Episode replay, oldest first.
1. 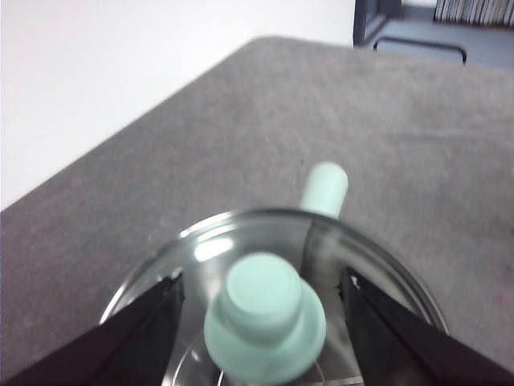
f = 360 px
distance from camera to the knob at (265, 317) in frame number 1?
13.1 centimetres
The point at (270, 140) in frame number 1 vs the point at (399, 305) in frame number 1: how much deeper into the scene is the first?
42.8 centimetres
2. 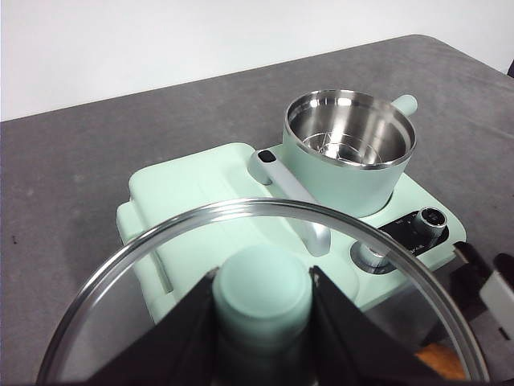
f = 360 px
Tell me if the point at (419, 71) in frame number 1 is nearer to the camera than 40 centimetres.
no
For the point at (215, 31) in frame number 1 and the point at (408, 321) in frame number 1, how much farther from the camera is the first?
60.1 centimetres
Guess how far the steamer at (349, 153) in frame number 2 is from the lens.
50.6 centimetres
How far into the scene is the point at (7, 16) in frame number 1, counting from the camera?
38.9 centimetres
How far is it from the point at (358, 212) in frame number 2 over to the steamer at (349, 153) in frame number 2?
10.4 centimetres
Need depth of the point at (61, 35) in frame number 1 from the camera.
44.8 centimetres
